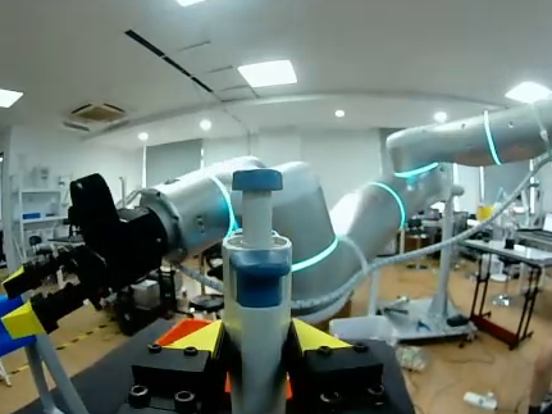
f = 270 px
<question>How much larger is the depth of the spot at pixel x=419, y=124 than that of the spot at pixel x=397, y=73 in m? Reply in plain English.</question>
<answer>Depth-wise, the spot at pixel x=419, y=124 exceeds the spot at pixel x=397, y=73 by 1.8 m.</answer>
<question>Camera-to-spot at pixel x=352, y=94 range in m? Reply in plain English.</question>
<answer>The spot at pixel x=352, y=94 has a depth from the camera of 3.5 m.</answer>
<question>camera to the spot at pixel x=123, y=154 distance pls
(in m) Reply in plain English.</question>
<answer>Along the camera's viewing axis, the spot at pixel x=123, y=154 is 5.5 m out.</answer>
<question>Give me the depth of the spot at pixel x=388, y=219. (in m) Reply in plain English.</question>
<answer>Measured from the camera, the spot at pixel x=388, y=219 is 0.4 m away.</answer>
<question>Not the pixel distance, the real one: how far is the spot at pixel x=388, y=219 from the spot at pixel x=397, y=73 in m? Reply in plain English.</question>
<answer>The actual distance between the spot at pixel x=388, y=219 and the spot at pixel x=397, y=73 is close to 3.2 m.</answer>
<question>farther from camera: the spot at pixel x=240, y=72 or the spot at pixel x=465, y=330? Reply in plain English.</question>
<answer>Out of the spot at pixel x=240, y=72 and the spot at pixel x=465, y=330, the one further from the camera is the spot at pixel x=240, y=72.</answer>
<question>Can you estimate how far the spot at pixel x=465, y=330 is from the spot at pixel x=419, y=124 in m? Reply in plain English.</question>
<answer>Taking depth into account, the spot at pixel x=419, y=124 and the spot at pixel x=465, y=330 are 4.1 m apart.</answer>
